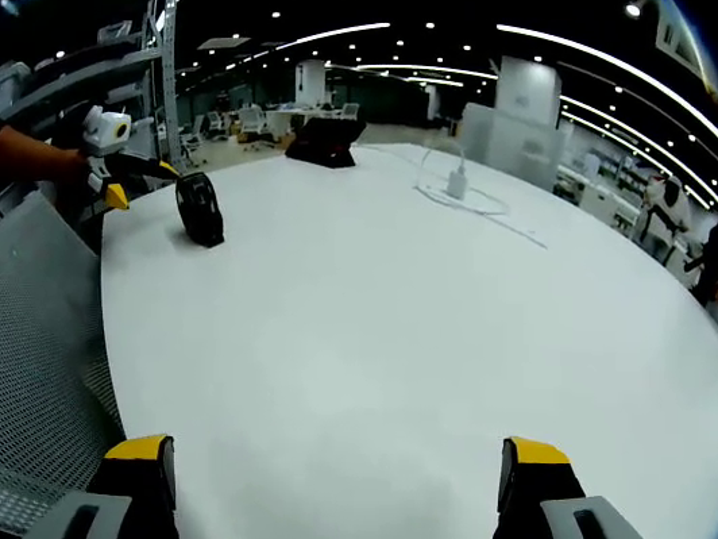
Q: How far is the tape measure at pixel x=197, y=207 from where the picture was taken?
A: 32cm
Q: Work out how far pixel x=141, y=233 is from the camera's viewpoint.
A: 37cm
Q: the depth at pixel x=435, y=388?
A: 19cm
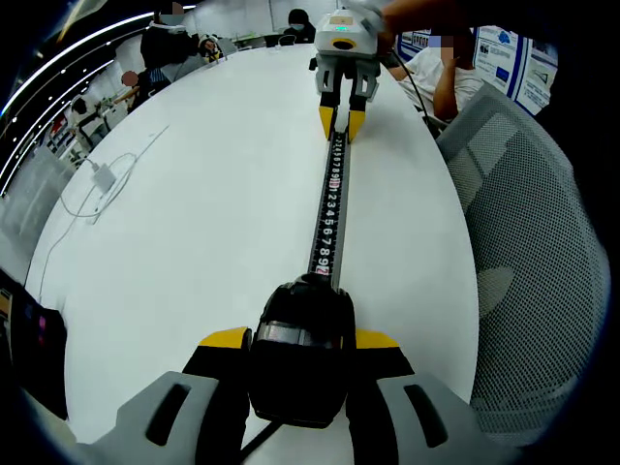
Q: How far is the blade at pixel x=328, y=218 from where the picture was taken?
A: 20cm
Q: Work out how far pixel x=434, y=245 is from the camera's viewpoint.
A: 19cm
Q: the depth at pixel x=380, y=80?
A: 45cm
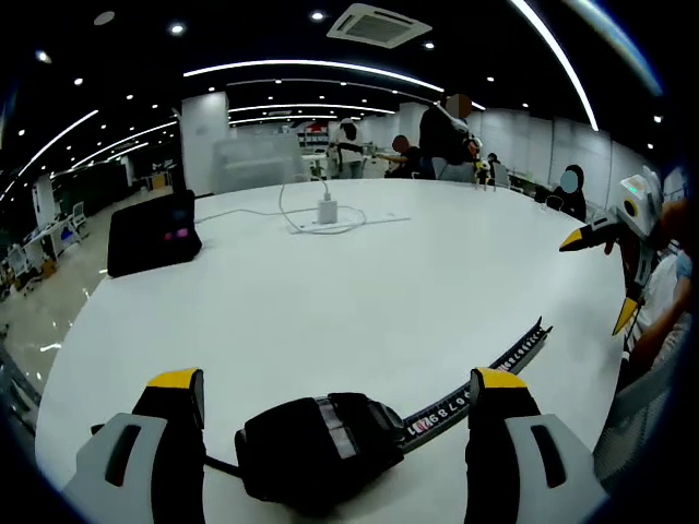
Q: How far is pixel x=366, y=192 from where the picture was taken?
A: 85cm
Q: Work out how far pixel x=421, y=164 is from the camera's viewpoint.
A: 148cm
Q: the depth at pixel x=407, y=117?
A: 526cm
